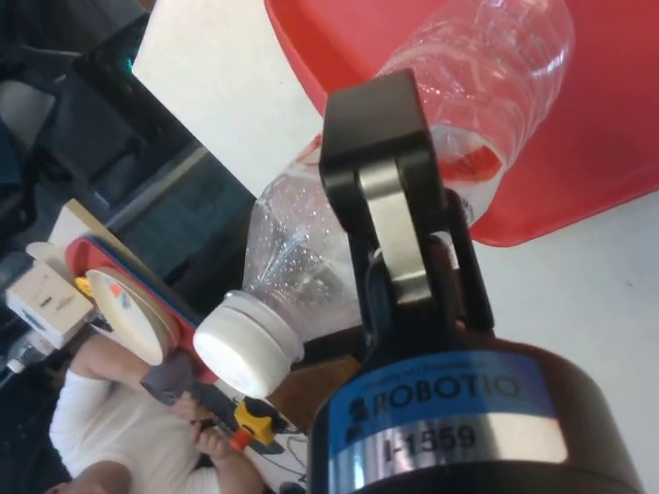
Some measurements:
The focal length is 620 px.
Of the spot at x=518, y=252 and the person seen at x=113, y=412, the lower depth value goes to the spot at x=518, y=252.
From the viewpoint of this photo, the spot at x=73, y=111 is 1.42 m away.
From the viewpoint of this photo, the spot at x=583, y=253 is 0.45 m away.
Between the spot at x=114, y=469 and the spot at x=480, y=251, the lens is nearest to the spot at x=480, y=251.
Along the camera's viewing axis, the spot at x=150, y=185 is 1.60 m out.
